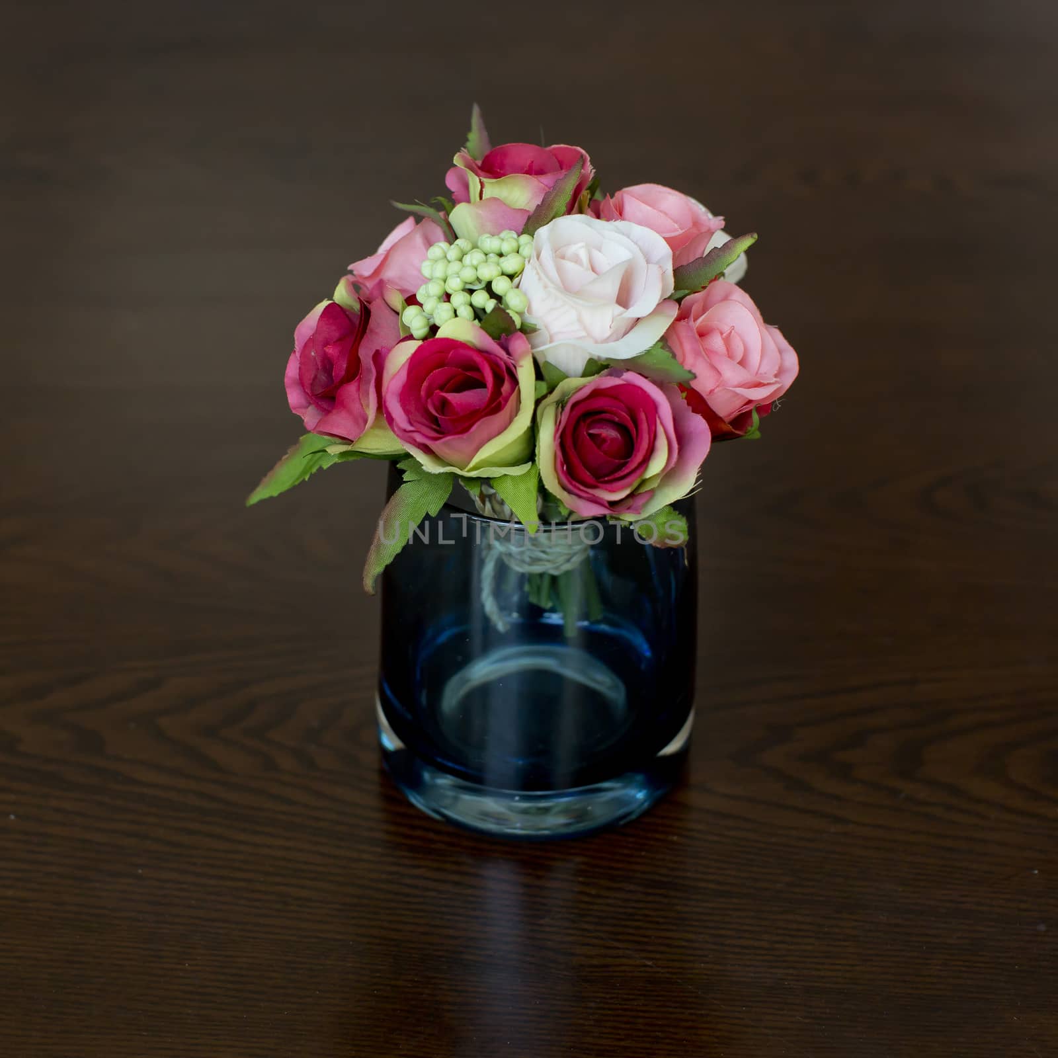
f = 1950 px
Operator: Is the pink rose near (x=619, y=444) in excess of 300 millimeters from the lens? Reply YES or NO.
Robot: YES
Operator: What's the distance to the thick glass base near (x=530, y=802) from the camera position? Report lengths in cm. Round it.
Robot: Around 75 centimeters
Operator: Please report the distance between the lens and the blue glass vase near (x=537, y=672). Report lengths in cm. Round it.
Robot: Around 72 centimeters
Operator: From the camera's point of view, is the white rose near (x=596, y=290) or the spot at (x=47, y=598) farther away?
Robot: The spot at (x=47, y=598)
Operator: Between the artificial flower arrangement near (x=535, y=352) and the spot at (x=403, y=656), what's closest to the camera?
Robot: The artificial flower arrangement near (x=535, y=352)
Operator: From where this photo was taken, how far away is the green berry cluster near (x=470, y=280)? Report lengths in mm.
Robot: Around 642 millimeters
